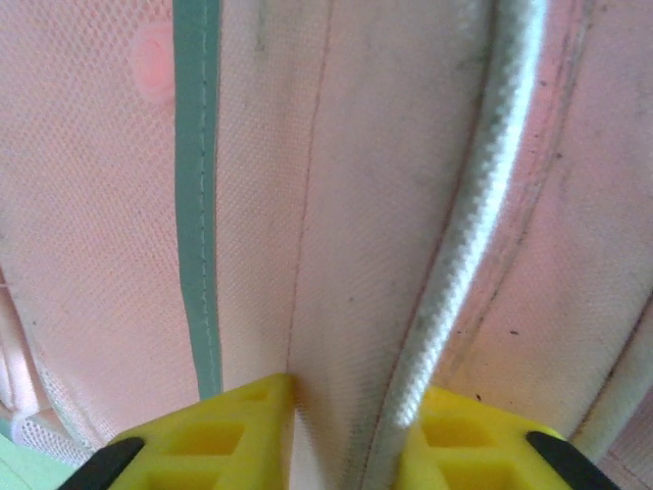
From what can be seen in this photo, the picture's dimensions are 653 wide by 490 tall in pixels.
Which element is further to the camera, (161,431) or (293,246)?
(293,246)

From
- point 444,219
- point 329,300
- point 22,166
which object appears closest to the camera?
point 444,219

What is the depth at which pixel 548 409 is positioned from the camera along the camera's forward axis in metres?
0.08

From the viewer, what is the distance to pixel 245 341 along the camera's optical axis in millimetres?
104

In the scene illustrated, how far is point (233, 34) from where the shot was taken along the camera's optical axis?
7.2cm

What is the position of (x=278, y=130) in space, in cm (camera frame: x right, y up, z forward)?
(-1.0, 2.3, 7.9)

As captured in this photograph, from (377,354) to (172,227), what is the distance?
0.198ft

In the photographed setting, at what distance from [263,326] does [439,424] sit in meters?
0.05

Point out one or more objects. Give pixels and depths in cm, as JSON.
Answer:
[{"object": "student bag", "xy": [356, 204], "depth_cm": 7.2}]

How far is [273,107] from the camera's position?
0.08 metres

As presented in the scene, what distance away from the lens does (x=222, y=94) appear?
3.10 inches

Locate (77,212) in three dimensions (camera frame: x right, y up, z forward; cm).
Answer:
(-6.7, 0.8, 10.7)

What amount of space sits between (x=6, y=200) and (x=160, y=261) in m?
0.05

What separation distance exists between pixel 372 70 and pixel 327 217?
2.8 cm

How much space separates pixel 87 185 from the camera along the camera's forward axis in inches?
4.02

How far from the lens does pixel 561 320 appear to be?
3.15 inches

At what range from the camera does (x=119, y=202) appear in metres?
0.10
